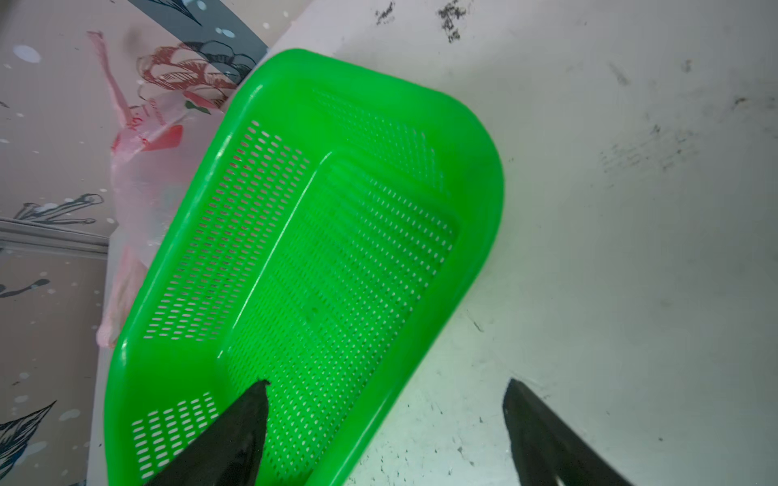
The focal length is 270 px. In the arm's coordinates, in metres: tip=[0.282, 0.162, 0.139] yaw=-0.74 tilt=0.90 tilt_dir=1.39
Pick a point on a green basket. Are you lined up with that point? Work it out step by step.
Green basket: at (320, 258)
Where the gripper would land if lowered straight down: (480, 353)
Gap right in the image ~ -0.151 m
Gap up in the image ~ 0.078 m
Image right, in the arm's axes = (cos(yaw), sin(yaw)) = (cos(-0.74), sin(-0.74)) = (0.738, -0.674)
Image up, in the arm's axes = (-sin(yaw), cos(yaw)) = (0.674, 0.738)
Move = gap right * image right + gap up * image up = -0.151 * (0.738, -0.674) + 0.078 * (0.674, 0.738) = (-0.059, 0.159) m
Target = tip + move = (0.282, 0.162) + (-0.059, 0.159) = (0.223, 0.321) m
Distance to move = sqrt((-0.059)**2 + 0.159**2) = 0.170 m
Lined up (within 0.02 m)? 0.170 >= 0.02, so no
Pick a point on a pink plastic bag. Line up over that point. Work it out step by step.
Pink plastic bag: at (166, 135)
Where the gripper would land if lowered straight down: (480, 353)
Gap right in the image ~ -0.314 m
Gap up in the image ~ 0.216 m
Image right, in the arm's axes = (cos(yaw), sin(yaw)) = (cos(-0.74), sin(-0.74)) = (0.738, -0.674)
Image up, in the arm's axes = (-sin(yaw), cos(yaw)) = (0.674, 0.738)
Move = gap right * image right + gap up * image up = -0.314 * (0.738, -0.674) + 0.216 * (0.674, 0.738) = (-0.086, 0.371) m
Target = tip + move = (0.282, 0.162) + (-0.086, 0.371) = (0.196, 0.533) m
Distance to move = sqrt((-0.086)**2 + 0.371**2) = 0.381 m
Lined up already (within 0.02 m)? 0.381 >= 0.02, so no
